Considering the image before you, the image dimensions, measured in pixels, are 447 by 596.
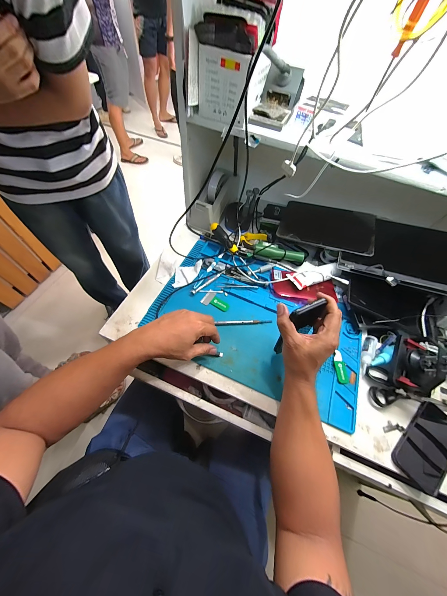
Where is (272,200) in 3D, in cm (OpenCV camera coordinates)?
(15.5, -30.8, 67.3)

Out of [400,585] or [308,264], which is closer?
[308,264]

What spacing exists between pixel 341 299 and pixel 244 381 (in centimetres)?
32.2

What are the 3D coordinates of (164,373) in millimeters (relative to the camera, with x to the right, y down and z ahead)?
(-141, 182, 515)

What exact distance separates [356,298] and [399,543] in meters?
1.33

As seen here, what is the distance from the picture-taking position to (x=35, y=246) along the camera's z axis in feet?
4.14

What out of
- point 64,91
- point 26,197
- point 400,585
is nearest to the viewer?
point 64,91

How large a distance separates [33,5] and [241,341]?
63.9cm

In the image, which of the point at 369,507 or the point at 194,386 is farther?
the point at 369,507

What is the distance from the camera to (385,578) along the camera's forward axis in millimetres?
970

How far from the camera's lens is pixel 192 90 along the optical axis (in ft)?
1.25

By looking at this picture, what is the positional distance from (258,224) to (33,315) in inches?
56.98

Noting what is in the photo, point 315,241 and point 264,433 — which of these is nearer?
point 264,433

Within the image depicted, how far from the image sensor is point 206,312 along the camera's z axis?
19.92 inches

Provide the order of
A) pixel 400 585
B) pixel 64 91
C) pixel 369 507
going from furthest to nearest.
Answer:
pixel 369 507 → pixel 400 585 → pixel 64 91

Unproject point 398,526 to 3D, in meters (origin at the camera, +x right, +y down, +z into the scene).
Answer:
(0.852, 1.111, 1.037)

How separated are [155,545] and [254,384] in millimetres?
260

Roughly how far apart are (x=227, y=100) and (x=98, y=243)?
29.46 inches

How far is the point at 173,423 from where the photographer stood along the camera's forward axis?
0.67m

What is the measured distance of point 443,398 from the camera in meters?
0.44

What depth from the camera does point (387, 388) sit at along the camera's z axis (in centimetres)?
44.2

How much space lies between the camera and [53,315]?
132.4 centimetres

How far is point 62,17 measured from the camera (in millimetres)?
343
